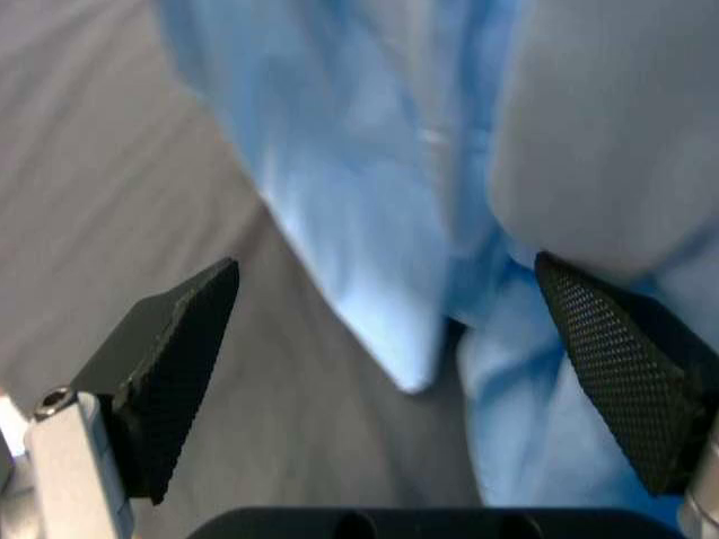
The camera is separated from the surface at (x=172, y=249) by 28.3 centimeters.
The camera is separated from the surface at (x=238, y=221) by 29.7 centimeters.
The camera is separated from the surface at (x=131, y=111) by 34.2 centimeters.
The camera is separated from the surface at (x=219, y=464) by 23.2 centimeters.
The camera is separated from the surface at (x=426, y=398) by 25.1 centimeters.
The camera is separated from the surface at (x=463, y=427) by 24.6 centimeters.
